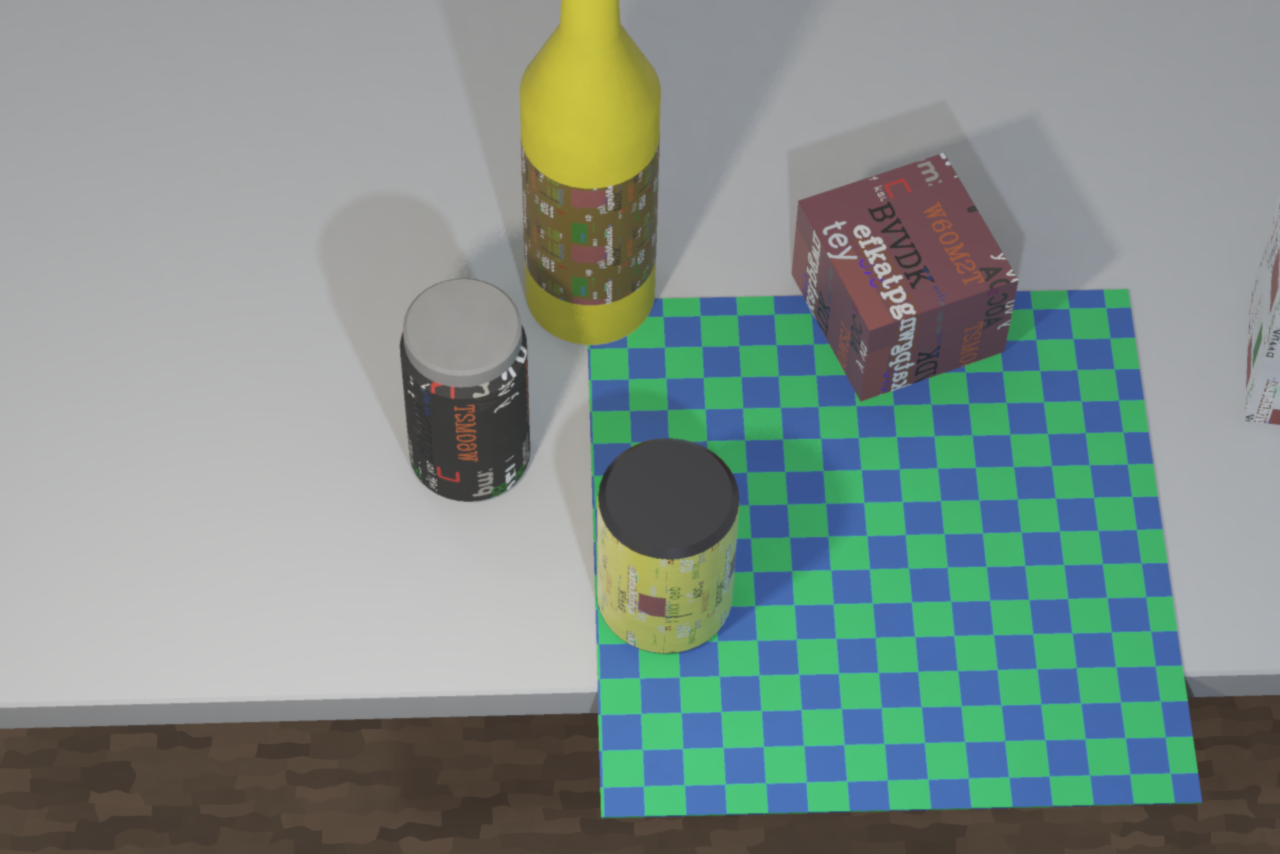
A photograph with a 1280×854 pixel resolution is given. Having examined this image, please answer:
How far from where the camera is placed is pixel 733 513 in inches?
64.14

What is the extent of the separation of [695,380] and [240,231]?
0.29 meters

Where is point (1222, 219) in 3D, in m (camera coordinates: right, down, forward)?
(0.348, -0.124, 1.873)

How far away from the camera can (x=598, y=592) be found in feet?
5.60

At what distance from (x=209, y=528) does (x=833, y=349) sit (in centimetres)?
37.2

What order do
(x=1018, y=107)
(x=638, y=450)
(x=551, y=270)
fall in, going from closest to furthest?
1. (x=638, y=450)
2. (x=551, y=270)
3. (x=1018, y=107)

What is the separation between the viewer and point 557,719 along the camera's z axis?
106.85 inches

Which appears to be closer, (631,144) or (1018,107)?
(631,144)

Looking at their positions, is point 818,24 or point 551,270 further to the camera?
point 818,24

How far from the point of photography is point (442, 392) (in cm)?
166.4

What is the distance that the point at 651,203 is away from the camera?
173.6 centimetres

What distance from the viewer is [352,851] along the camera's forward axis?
104.09 inches

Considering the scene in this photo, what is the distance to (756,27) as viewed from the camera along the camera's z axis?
1.95m

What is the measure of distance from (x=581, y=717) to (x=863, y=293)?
40.80 inches

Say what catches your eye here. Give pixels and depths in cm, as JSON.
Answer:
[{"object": "box", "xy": [903, 276], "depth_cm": 175.4}, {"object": "jar", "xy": [466, 389], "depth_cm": 166.3}]

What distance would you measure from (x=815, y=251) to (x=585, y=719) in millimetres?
1007

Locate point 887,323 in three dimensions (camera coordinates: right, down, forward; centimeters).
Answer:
(13.7, -5.7, 173.7)

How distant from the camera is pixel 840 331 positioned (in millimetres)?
1788
